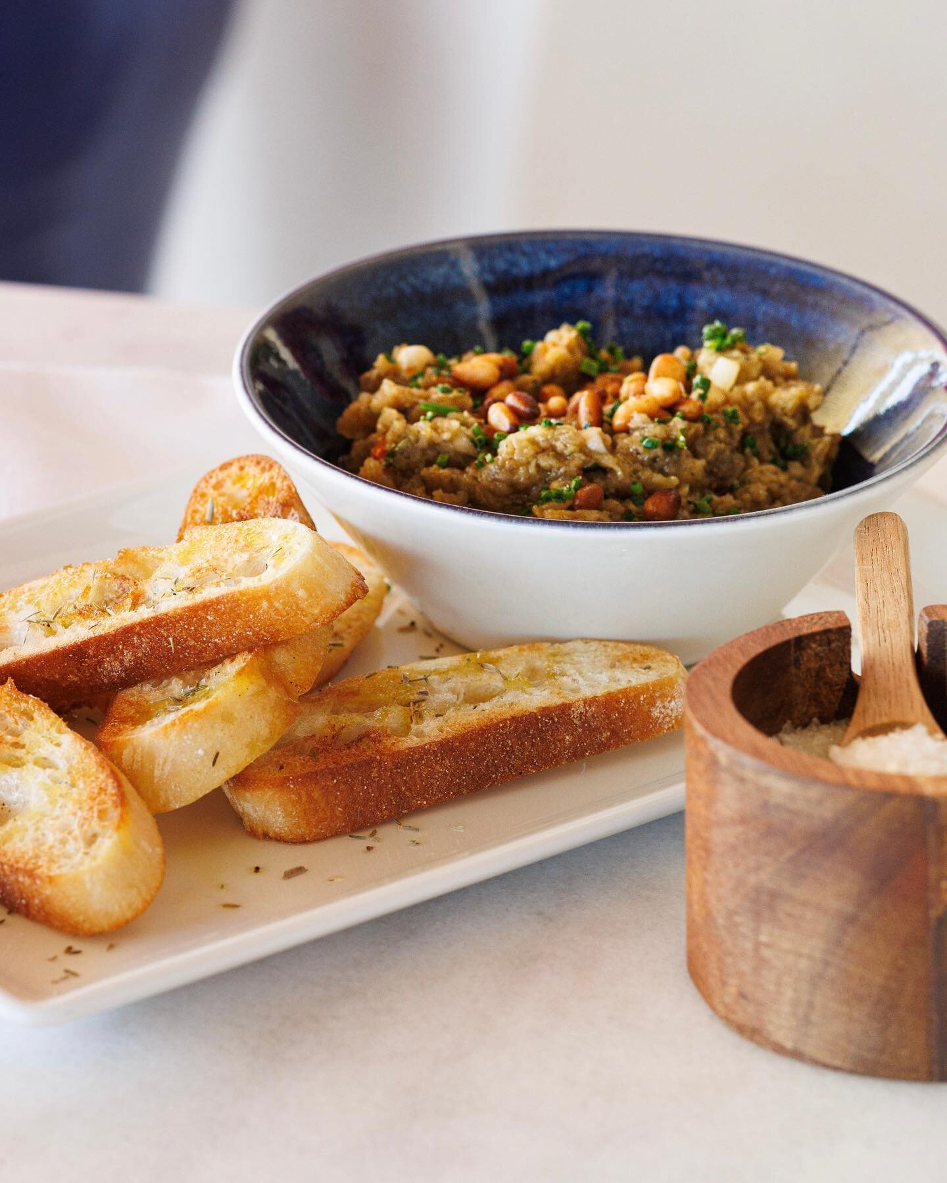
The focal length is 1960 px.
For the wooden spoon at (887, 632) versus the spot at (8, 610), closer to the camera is the wooden spoon at (887, 632).
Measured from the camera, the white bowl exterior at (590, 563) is 50.5 cm away.
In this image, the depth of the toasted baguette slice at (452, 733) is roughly 49.0 cm.
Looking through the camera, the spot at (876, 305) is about 61.3 cm away.
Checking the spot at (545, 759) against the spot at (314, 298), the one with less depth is the spot at (545, 759).
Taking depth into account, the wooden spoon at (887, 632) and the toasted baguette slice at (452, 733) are 11.2 cm apart.
